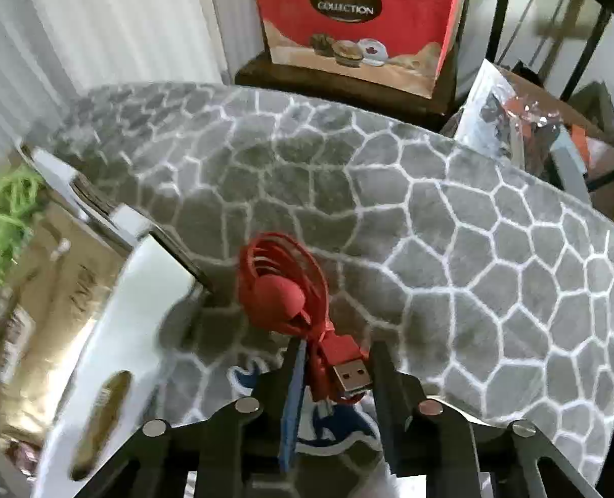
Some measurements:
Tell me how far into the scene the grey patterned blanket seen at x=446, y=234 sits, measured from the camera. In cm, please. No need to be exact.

Around 16 centimeters

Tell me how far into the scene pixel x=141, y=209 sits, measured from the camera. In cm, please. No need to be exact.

Around 19 centimeters

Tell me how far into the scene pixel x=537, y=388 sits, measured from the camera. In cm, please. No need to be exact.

Around 12 centimeters

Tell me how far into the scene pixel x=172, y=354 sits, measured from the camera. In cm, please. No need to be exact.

Around 14 centimeters

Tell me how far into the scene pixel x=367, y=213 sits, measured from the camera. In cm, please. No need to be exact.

Around 17 centimeters

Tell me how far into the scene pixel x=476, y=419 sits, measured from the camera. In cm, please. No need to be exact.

Around 11 centimeters

